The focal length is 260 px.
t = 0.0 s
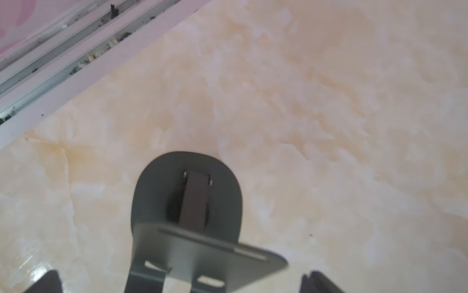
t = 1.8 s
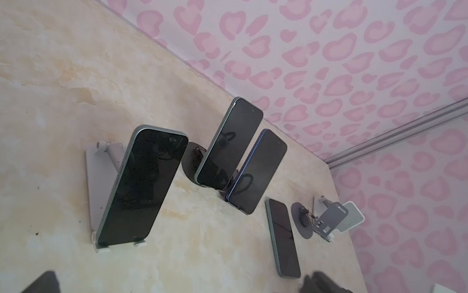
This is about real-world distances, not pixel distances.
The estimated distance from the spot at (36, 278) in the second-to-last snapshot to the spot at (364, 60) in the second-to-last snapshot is 300 mm.
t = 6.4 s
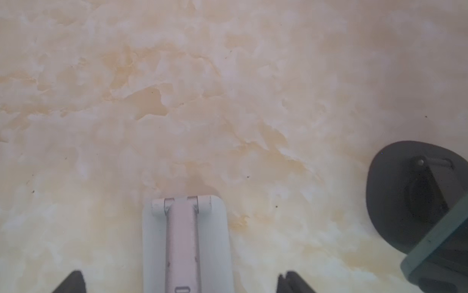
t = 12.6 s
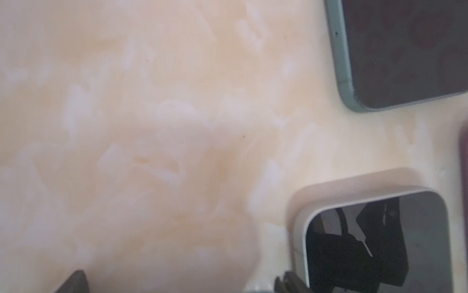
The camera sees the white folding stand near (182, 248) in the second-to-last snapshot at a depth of 158 mm.
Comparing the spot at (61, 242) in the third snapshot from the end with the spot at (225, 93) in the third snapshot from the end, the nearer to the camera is the spot at (61, 242) in the third snapshot from the end.
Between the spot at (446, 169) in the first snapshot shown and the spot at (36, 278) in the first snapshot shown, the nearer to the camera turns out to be the spot at (36, 278) in the first snapshot shown.
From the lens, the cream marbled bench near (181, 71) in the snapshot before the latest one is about 232 mm away.
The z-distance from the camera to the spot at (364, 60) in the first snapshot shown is 241 mm.
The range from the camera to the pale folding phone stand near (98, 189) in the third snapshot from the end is 304 mm.
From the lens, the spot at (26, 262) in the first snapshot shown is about 154 mm away.
